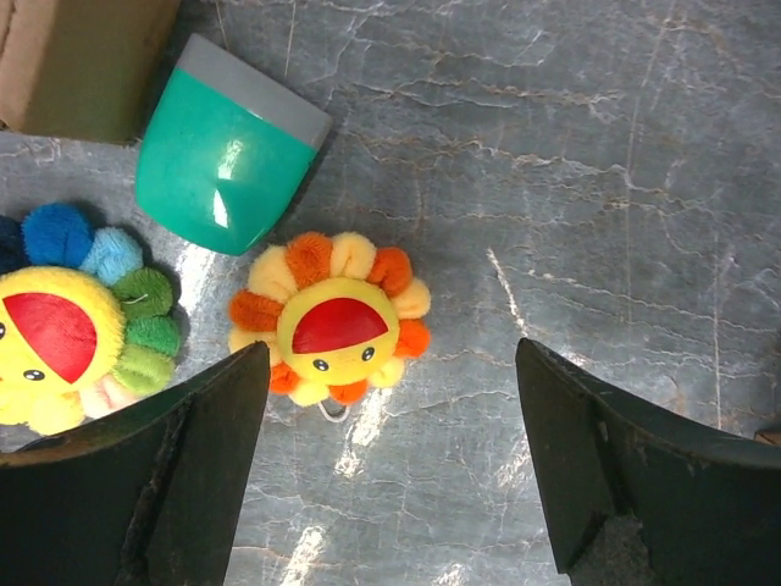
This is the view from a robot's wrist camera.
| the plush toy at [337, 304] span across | 62 mm. |
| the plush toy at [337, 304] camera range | 148 mm. |
